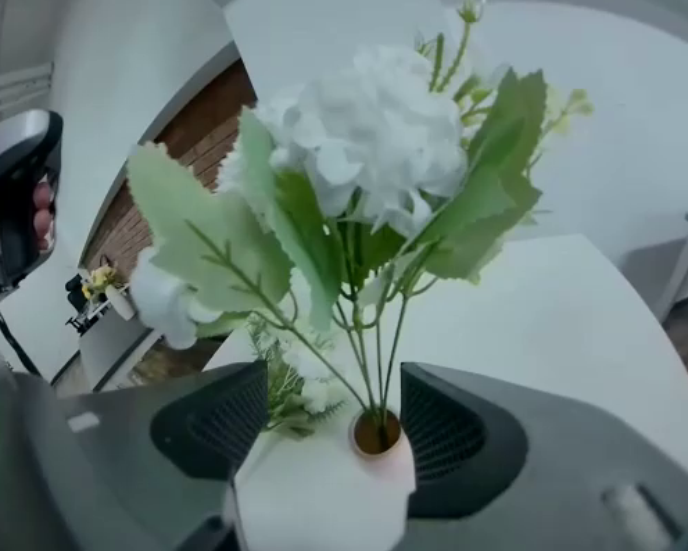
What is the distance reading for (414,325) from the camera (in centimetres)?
32.7

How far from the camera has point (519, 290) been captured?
0.972 ft

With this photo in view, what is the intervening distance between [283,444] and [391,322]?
24.2 cm

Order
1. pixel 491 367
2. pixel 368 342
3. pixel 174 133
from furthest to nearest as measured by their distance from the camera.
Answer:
1. pixel 174 133
2. pixel 368 342
3. pixel 491 367

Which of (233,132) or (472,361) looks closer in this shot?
(472,361)

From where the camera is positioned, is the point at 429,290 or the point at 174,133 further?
the point at 174,133

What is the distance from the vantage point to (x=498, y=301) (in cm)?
29.8

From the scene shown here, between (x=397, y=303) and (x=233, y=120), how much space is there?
2.529 ft

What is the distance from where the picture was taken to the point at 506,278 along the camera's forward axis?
0.328 m

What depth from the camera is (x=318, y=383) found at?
25.7cm

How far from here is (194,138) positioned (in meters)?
0.622

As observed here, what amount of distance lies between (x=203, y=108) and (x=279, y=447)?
3.232ft

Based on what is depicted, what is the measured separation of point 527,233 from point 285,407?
56.2 centimetres

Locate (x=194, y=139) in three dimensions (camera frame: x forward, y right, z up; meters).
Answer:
(0.627, -0.592, 0.535)

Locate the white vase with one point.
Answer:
(390, 443)

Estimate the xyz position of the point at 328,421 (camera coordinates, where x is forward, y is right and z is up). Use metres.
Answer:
(0.238, -0.019, -0.184)

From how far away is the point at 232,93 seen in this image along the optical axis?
1.637ft

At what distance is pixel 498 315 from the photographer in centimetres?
27.9
